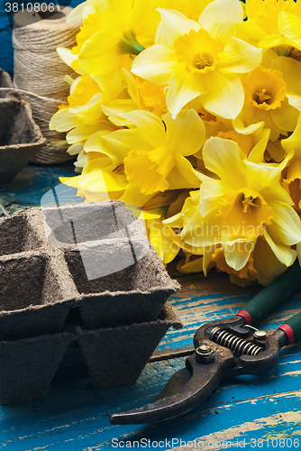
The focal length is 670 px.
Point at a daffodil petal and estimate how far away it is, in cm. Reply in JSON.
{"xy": [225, 161], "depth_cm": 45.3}
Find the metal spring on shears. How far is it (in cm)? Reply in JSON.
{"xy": [233, 343], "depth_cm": 42.0}
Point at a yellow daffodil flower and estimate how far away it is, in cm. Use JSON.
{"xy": [163, 151], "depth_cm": 48.0}
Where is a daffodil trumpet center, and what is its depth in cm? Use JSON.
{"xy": [243, 215], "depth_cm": 46.2}
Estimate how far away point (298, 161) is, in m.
0.465
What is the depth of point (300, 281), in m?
0.483
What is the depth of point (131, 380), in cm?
41.4
